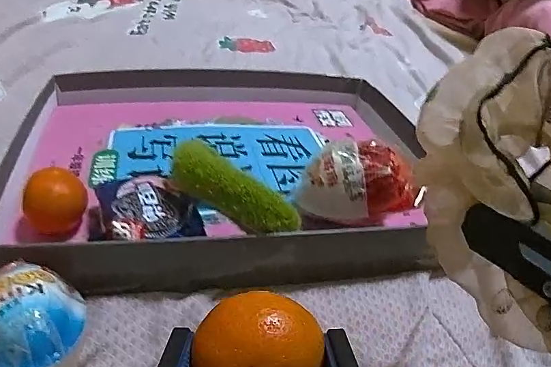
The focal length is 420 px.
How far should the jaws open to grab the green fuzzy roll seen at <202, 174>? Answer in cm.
2.2cm
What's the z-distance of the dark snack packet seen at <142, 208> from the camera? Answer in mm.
208mm
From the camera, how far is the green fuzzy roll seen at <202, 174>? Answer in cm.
19.8cm
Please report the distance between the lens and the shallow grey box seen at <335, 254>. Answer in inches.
8.7in
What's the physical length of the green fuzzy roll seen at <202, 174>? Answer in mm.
70mm
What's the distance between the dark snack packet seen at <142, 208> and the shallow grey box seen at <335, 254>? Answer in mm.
104mm
